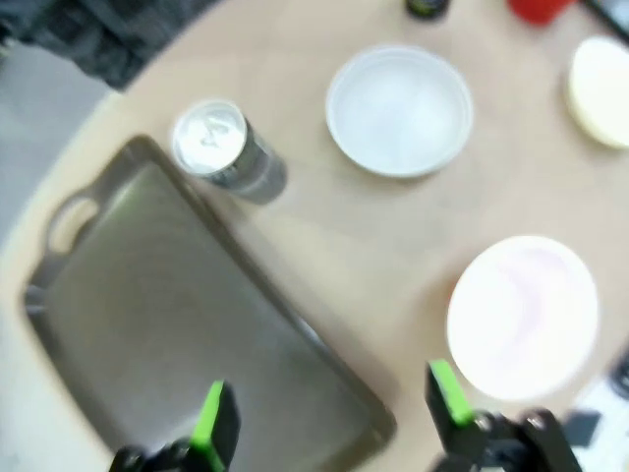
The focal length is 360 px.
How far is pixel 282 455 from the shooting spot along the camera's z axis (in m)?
0.29

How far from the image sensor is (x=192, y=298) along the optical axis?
1.008 feet

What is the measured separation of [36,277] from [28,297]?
0.099 feet

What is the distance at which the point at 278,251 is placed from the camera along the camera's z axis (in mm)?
307

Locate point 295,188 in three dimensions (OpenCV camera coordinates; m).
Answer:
(-0.010, -0.048, 0.309)

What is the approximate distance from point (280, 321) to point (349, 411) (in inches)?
4.03

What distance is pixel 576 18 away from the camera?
0.27 meters

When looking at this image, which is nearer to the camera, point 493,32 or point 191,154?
point 191,154

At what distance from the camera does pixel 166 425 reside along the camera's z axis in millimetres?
307

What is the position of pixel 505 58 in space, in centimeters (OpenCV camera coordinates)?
(21.3, -19.8, 30.4)

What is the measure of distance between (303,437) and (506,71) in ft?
1.36

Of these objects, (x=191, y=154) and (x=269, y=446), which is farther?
(x=269, y=446)

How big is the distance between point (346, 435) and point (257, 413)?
0.08 meters

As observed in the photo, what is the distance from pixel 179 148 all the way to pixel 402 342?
239mm

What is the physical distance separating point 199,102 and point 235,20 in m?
0.11

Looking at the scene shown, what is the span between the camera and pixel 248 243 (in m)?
0.31

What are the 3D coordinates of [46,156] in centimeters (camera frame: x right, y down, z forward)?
(-109.6, -36.6, 119.2)

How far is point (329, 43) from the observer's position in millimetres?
318

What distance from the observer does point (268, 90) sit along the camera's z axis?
12.48 inches

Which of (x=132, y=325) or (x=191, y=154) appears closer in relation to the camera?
(x=191, y=154)

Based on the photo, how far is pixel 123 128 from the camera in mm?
325
